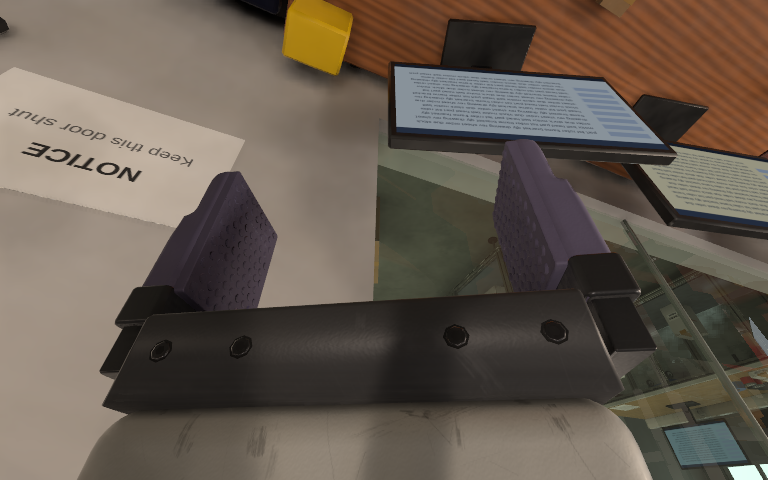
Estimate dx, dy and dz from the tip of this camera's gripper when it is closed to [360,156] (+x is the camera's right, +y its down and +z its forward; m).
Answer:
(-0.041, -0.141, 0.491)

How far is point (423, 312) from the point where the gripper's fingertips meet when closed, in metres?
0.073

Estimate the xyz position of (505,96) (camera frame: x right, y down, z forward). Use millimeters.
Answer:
(224, -264, 601)

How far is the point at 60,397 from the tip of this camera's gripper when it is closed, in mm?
327

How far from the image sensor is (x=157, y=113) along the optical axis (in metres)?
0.491

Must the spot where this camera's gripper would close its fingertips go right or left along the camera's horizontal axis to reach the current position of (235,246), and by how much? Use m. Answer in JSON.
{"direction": "left", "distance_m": 0.048}

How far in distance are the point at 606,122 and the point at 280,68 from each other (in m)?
0.646

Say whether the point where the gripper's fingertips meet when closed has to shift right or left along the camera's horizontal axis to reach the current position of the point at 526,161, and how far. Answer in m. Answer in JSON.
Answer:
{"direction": "right", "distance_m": 0.048}

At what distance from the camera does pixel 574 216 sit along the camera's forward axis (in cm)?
8.5

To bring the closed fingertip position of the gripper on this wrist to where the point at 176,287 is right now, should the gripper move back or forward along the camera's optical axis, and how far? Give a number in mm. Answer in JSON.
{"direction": "back", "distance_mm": 42}

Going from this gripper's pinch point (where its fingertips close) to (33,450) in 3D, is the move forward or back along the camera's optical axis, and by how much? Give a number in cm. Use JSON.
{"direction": "forward", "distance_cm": 11.3}

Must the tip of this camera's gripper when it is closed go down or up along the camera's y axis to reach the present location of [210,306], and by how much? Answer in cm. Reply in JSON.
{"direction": "down", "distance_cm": 3.8}

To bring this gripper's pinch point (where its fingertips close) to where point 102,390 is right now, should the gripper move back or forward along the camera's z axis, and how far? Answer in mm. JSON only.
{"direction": "forward", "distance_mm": 148}

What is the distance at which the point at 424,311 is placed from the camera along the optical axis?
0.217ft

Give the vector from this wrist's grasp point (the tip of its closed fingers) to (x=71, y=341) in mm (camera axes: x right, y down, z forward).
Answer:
(-274, 108, 160)

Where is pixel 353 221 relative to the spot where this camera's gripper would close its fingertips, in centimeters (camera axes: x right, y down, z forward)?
(-4.4, -1.1, 38.1)

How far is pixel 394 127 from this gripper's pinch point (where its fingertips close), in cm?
41.0

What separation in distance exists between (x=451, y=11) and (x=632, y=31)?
0.419 meters

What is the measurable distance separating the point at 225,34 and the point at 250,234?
78.5cm

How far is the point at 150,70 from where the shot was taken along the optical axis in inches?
21.45
